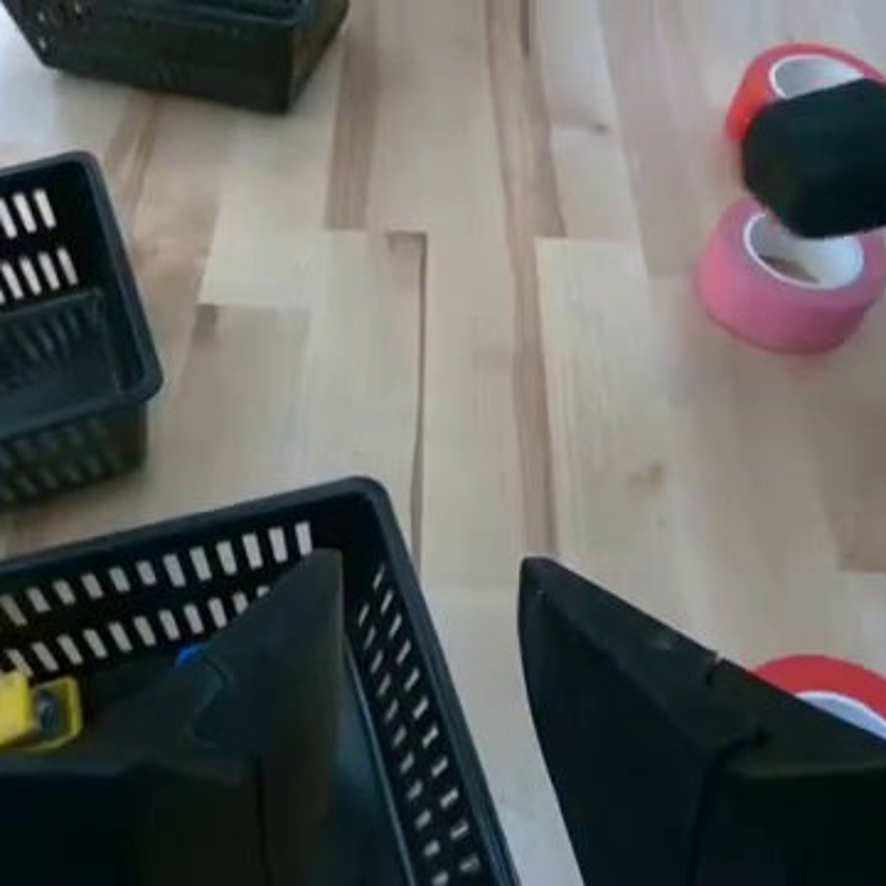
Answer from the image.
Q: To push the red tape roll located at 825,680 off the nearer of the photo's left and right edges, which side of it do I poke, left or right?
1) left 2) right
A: 1) left
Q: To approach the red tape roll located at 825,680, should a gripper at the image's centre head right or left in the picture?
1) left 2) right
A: 2) right
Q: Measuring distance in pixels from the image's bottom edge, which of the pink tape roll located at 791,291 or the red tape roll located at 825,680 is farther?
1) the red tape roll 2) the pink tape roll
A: 2) the pink tape roll
